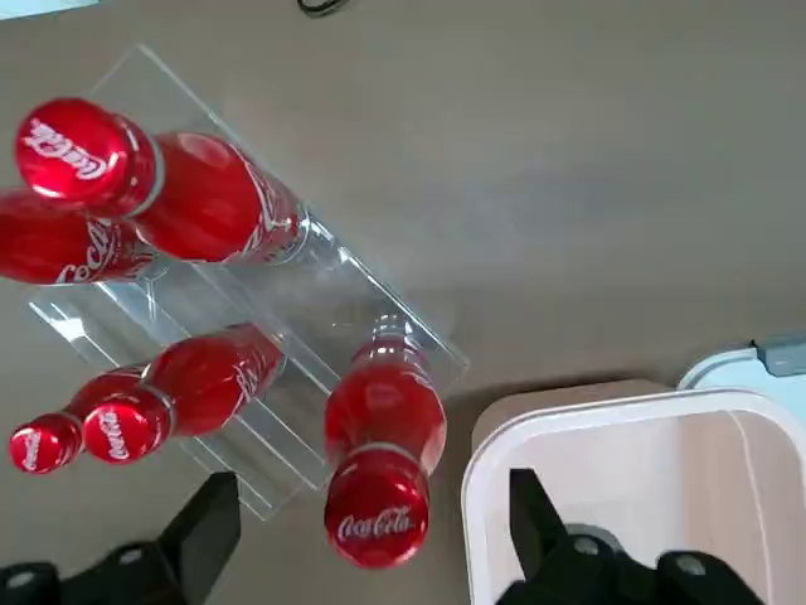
- how much further does the gripper need to advance to be level with the Coca-Cola bottle at (384, 416)
Roughly is fine. Write numbers in words.
- Seventeen millimetres.
- What's the image-vertical offset of the Coca-Cola bottle at (384, 416) from the gripper's line in the wrist camera? Roughly is fine. Write numbers in words.
- Fourteen millimetres up.
